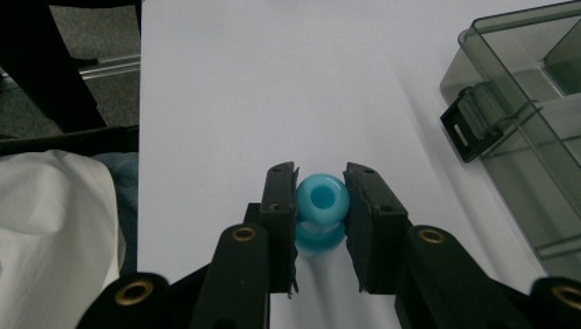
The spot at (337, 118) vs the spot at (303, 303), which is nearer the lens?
The spot at (303, 303).
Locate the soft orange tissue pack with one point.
No soft orange tissue pack in view, so I can't say.
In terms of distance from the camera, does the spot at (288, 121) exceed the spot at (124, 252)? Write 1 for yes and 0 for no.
0
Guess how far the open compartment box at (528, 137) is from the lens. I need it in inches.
About 4.5 inches.
